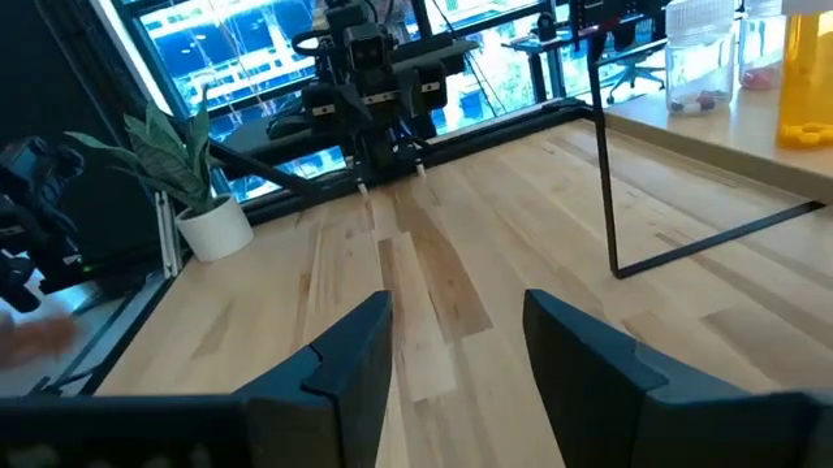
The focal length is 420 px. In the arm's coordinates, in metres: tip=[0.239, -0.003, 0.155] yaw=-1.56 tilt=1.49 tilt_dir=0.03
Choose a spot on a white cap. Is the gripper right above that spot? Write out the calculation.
White cap: at (690, 25)
Where the gripper would land: below the image
Error right in the image ~ 0.142 m
Error up in the image ~ 0.155 m
Image right, in the arm's axes = (cos(yaw), sin(yaw)) = (cos(-1.56), sin(-1.56)) = (0.011, -1.000)
Image up, in the arm's axes = (-sin(yaw), cos(yaw)) = (1.000, 0.011)
Move = error right * image right + error up * image up = 0.142 * (0.011, -1.000) + 0.155 * (1.000, 0.011) = (0.157, -0.140) m
Goal = tip + move = (0.239, -0.003) + (0.157, -0.140) = (0.396, -0.143) m
Distance to move = sqrt(0.157**2 + (-0.140)**2) = 0.210 m
Lined up (within 0.02 m)? 0.210 >= 0.02, so no
